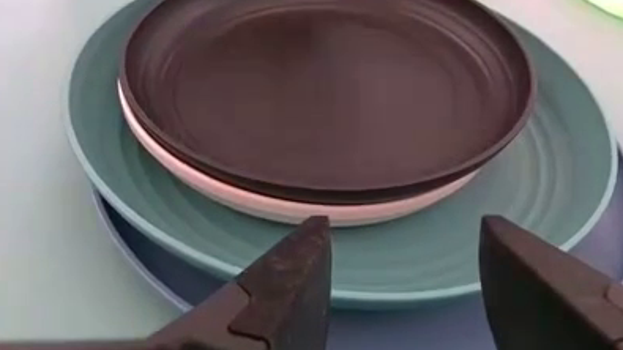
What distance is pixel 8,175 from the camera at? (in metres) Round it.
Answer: Estimated at 0.25 m.
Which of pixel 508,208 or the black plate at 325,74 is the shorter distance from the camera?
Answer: Pixel 508,208, it seems.
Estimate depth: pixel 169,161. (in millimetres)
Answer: It's roughly 214 mm from the lens.
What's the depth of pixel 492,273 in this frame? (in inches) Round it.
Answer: It's about 4 in away.
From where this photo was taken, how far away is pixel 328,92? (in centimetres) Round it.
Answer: It's about 27 cm away.
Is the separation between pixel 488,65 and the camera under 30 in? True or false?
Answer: true
